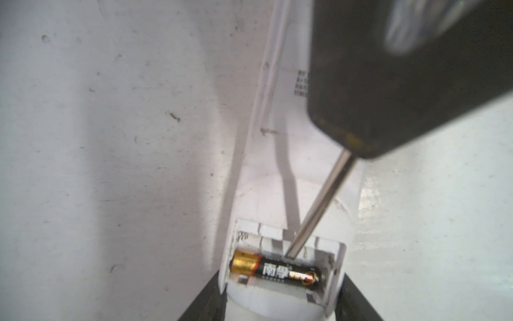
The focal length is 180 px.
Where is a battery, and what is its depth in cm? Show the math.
Location: (250, 264)
Edges: (232, 260), (321, 278)
Size in pixels = sqrt((321 - 232)^2 + (278 - 260)^2) = 91 px
True size ≈ 4.0 cm
Depth = focal length * true size / size in pixels = 180 * 4.0 / 91 = 7.9 cm
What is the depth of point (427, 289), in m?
0.096
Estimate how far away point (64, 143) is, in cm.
8.9
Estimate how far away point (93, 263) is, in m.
0.094
